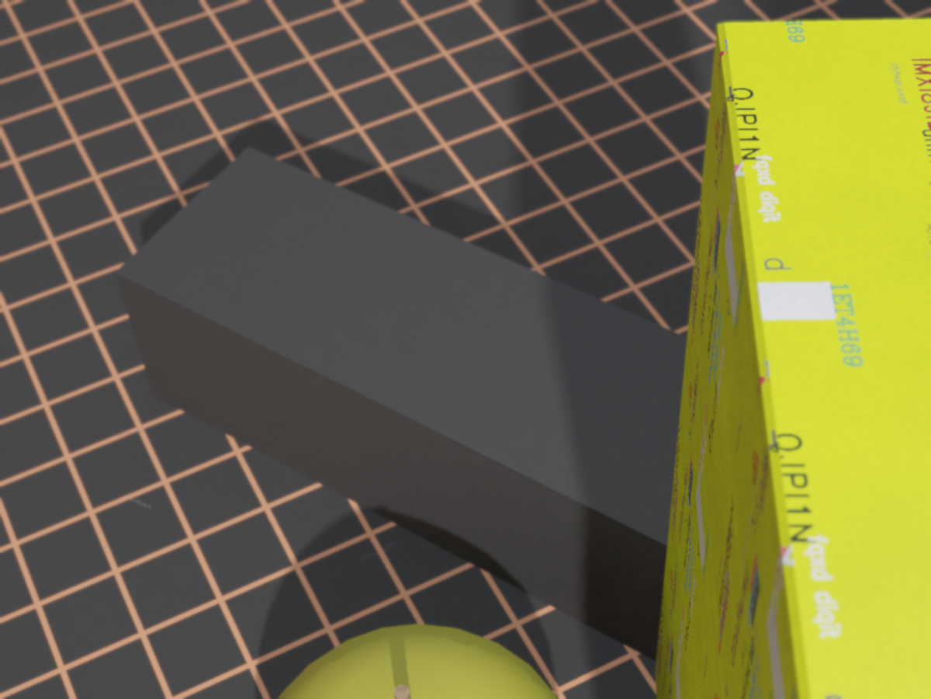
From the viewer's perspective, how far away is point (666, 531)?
29.1 centimetres

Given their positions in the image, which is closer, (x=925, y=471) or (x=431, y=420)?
(x=925, y=471)

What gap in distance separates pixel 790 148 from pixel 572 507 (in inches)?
5.24

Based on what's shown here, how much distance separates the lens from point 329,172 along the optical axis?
0.423 metres

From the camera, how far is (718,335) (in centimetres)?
19.7

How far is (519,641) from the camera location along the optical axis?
0.326m

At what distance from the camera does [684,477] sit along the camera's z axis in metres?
0.246

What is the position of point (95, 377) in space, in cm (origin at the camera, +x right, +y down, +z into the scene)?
(-9.0, 0.7, 37.9)

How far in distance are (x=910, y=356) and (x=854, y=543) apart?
0.079 feet

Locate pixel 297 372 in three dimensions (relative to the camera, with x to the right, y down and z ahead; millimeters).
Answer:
(-35, 5, 325)

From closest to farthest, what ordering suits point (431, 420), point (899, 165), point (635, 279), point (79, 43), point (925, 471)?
point (925, 471) < point (899, 165) < point (431, 420) < point (635, 279) < point (79, 43)

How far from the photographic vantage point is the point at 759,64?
0.618 feet

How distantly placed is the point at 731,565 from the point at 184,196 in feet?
0.879

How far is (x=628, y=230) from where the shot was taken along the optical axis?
404mm

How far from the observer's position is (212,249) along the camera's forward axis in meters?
0.345

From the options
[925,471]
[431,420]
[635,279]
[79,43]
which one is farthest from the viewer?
[79,43]

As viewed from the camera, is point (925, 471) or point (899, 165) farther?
point (899, 165)

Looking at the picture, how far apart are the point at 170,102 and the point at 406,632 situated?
0.223m

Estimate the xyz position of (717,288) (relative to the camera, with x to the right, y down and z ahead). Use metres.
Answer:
(0.032, -0.008, 0.197)

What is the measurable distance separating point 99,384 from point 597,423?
134mm

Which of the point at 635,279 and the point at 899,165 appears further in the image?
the point at 635,279

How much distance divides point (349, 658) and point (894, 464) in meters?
0.140

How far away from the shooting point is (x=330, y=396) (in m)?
0.324
